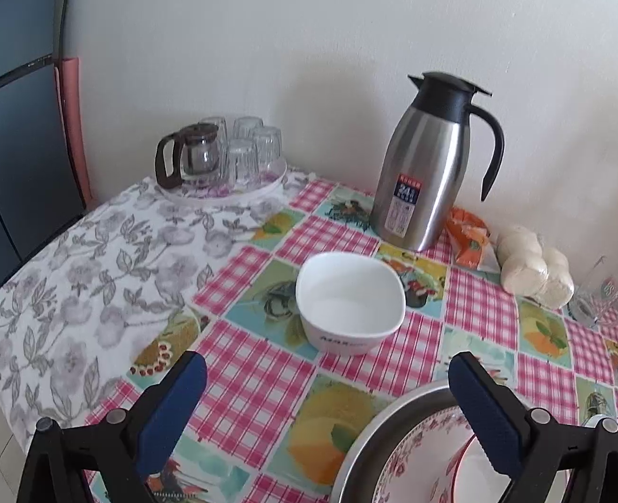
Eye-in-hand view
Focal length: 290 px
[request] Depth check: is the floral plate at 393,477 in front of the thermos at 422,167 from the camera's point of view?
[reply] Yes.
[request] hey which is further back, the metal basin at 375,443 or the orange packet at 467,238
[reply] The orange packet.
[request] Depth of the point at 469,376 from the viewer, in cm?
[reply] Around 8.7 cm.
[request] Could you estimate how much farther the point at 289,87 is from the camera than the point at 384,164, in cm?
[reply] Around 13.3 cm.
[request] Which is nearest the camera out of the point at 564,233 and the point at 534,323?
[reply] The point at 534,323.
[request] Does the gap between the lens and the point at 240,218 exceed 34 cm?
[reply] Yes.
[request] Say the depth of the point at 354,25. In cm, please.
[reply] Around 42.6 cm.
